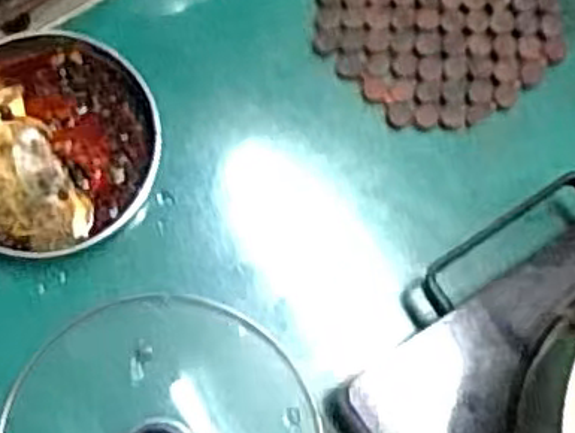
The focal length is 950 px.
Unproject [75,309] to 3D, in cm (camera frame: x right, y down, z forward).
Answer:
(-14.7, 6.5, 65.0)

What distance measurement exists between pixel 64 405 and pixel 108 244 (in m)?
0.155

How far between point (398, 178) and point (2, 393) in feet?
1.038

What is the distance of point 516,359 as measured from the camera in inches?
23.51

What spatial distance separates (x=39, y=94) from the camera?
0.678 meters

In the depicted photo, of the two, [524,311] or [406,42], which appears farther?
[406,42]

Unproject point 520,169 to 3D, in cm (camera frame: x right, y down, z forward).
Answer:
(16.5, -3.4, 69.3)

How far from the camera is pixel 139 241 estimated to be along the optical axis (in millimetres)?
664

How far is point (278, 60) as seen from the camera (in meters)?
0.736

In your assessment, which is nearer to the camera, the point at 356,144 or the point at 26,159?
the point at 26,159

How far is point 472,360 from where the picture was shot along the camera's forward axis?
1.977 feet

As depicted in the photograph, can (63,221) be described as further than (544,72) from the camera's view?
No

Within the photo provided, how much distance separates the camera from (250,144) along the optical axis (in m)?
0.701

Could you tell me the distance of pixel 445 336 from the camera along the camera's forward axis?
60.7 centimetres

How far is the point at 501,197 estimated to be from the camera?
0.686 meters

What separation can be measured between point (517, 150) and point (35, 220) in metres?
0.347

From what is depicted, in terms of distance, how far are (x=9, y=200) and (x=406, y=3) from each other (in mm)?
325

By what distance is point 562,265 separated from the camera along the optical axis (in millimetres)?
601

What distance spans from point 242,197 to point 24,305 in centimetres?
17.2

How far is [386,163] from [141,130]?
0.179m

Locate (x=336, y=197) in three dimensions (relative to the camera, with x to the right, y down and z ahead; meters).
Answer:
(0.035, -0.014, 0.689)
